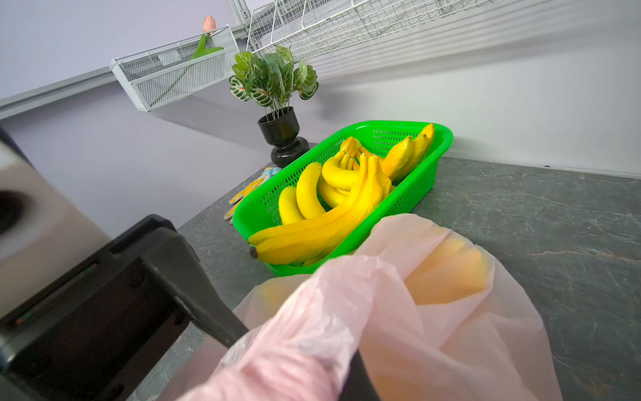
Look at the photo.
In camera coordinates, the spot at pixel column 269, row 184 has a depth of 449mm.
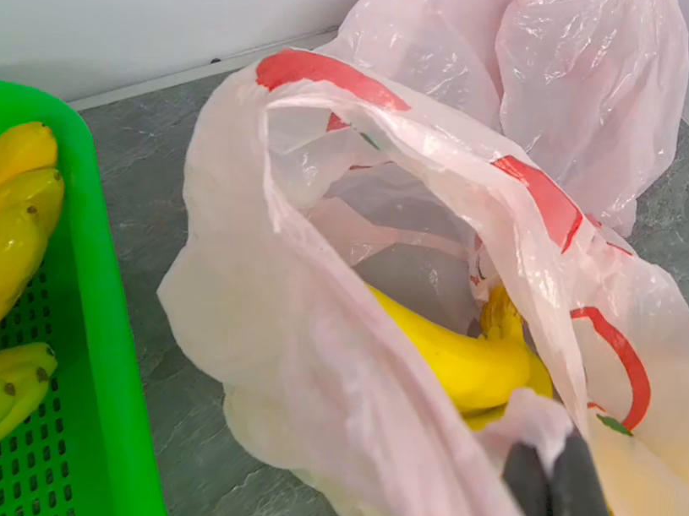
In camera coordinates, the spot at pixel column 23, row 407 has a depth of 341mm.
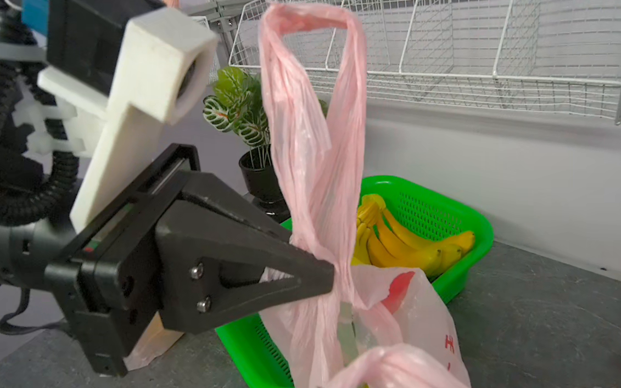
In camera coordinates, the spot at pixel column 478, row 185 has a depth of 602mm.
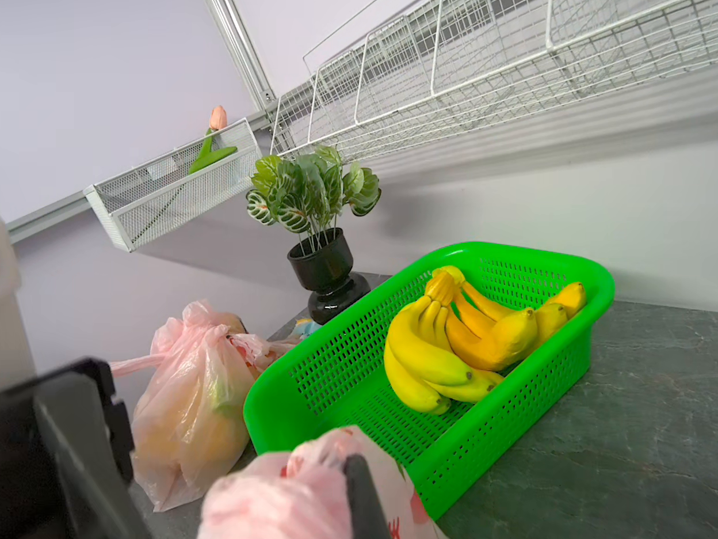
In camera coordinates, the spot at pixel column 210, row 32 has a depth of 745mm.
